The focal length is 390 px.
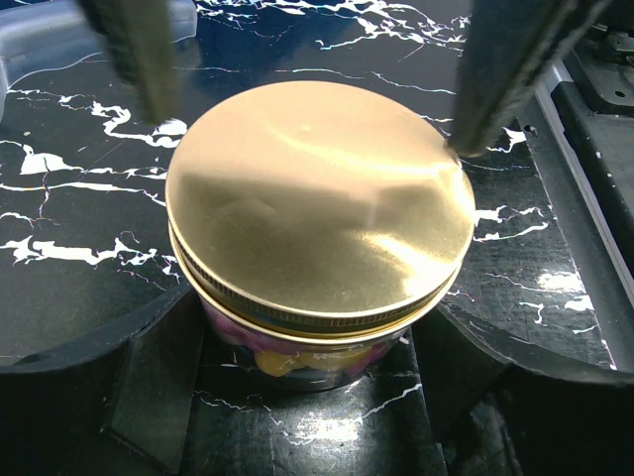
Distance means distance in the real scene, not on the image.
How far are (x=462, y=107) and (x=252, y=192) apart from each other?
2.05 inches

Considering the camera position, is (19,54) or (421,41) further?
(421,41)

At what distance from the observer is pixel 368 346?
100 millimetres

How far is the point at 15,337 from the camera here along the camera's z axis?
13.9 cm

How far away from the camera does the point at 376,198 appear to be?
0.09 metres

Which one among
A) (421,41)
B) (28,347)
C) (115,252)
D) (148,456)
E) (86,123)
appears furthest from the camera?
(421,41)

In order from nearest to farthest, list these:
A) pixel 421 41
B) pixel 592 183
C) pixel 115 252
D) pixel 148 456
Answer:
pixel 148 456
pixel 115 252
pixel 592 183
pixel 421 41

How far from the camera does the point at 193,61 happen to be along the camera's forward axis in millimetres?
231

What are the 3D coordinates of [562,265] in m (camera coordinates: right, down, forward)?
(0.115, 0.011, 0.181)

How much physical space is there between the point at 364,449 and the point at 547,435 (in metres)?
0.08

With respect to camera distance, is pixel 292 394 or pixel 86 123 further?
pixel 86 123

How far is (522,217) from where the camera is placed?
0.634 feet

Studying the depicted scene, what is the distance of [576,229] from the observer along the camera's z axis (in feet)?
0.70

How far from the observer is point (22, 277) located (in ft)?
0.49

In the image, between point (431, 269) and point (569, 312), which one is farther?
point (569, 312)

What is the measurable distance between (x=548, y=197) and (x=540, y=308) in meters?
0.07

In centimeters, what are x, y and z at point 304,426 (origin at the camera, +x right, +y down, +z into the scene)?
(-0.5, 6.4, 13.3)

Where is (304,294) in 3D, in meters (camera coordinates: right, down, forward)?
(-0.003, 0.011, 0.082)

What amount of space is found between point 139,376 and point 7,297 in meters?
0.10

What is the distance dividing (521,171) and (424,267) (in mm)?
157

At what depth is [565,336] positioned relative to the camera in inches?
6.36

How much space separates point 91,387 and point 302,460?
8.4 cm

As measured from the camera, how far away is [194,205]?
90 millimetres
